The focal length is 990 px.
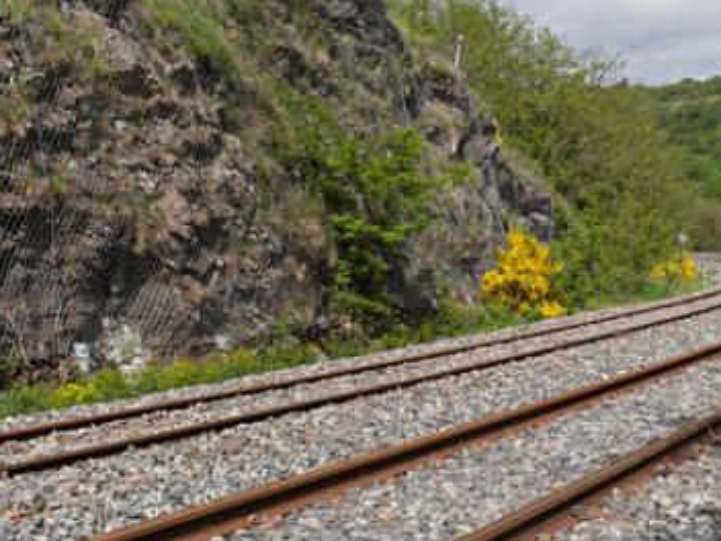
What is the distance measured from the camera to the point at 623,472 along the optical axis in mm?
6904

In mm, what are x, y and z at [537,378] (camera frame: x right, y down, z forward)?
(1970, 1192, 11338)

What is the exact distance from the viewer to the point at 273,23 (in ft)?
61.2

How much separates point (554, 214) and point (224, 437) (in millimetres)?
25368

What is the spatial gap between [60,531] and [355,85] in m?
16.1

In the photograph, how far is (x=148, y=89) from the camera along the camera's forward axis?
1333 centimetres

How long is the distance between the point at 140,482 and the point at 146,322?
18.5ft

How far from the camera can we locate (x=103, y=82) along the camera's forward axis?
41.7 ft

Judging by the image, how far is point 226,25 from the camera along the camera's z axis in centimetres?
1736

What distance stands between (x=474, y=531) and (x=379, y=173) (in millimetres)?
11559

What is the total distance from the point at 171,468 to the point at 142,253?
5.66 metres

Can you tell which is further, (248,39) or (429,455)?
(248,39)

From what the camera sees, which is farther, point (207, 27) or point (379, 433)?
point (207, 27)

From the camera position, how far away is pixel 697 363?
12.5 meters

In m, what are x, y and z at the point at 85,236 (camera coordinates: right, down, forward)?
(-3.30, -0.41, 11.74)

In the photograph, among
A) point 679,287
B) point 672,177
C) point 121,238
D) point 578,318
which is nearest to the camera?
point 121,238

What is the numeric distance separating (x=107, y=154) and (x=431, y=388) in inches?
202

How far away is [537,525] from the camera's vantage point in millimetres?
5892

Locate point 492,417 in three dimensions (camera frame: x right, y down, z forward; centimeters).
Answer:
(115, 127, 886)

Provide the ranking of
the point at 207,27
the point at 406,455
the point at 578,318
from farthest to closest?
the point at 578,318, the point at 207,27, the point at 406,455

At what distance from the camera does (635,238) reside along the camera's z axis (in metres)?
32.6

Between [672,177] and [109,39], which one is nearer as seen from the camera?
[109,39]

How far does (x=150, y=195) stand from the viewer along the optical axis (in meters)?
12.8
